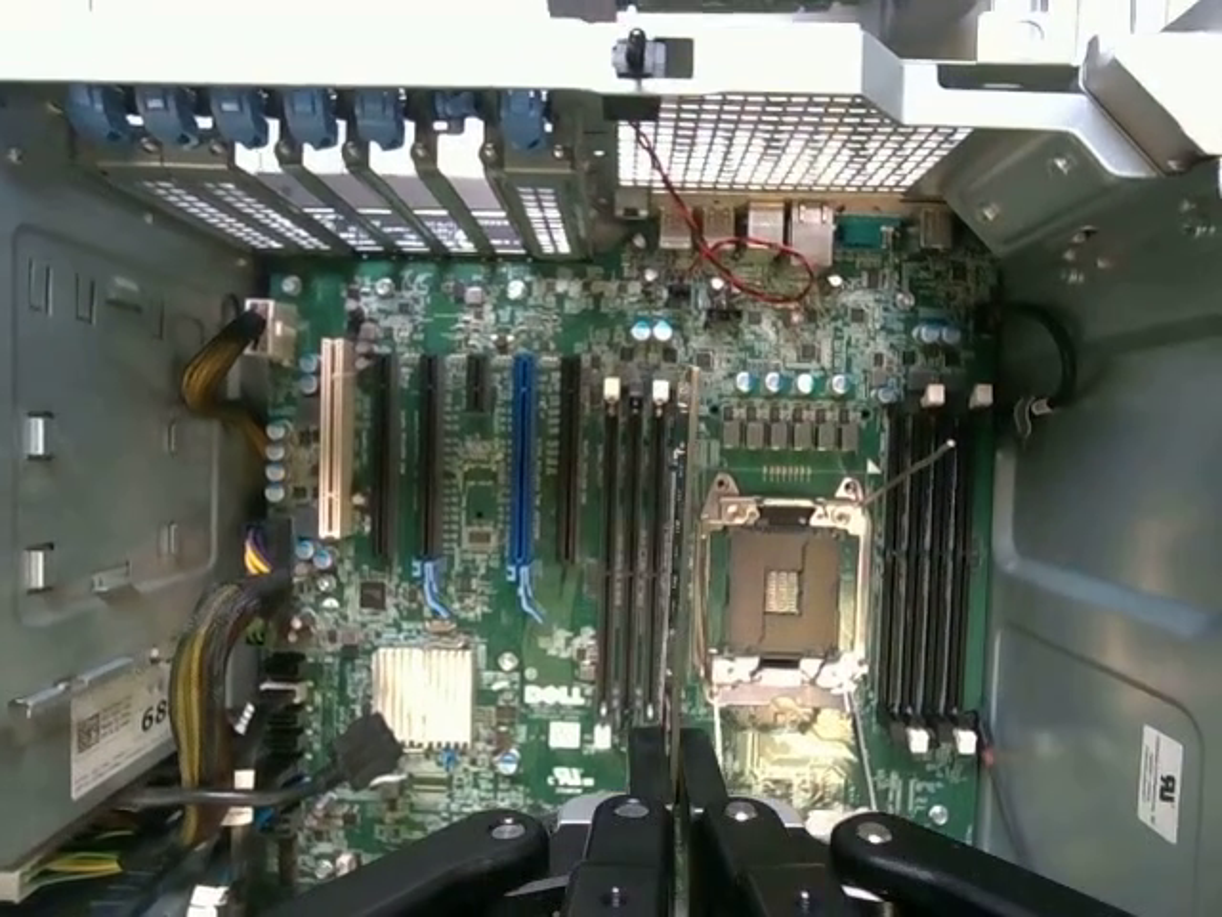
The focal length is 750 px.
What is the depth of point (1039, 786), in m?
0.290
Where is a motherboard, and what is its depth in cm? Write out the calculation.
Location: (613, 495)
Edge pixels: (294, 567), (987, 521)
Apparent size = √((987 - 294)² + (567 - 521)²) = 695 px
True size ≈ 30.7 cm
Depth = focal length · true size / apparent size = 750 · 30.7 / 695 = 33.1 cm
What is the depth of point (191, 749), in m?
0.260
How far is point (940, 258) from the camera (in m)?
0.329
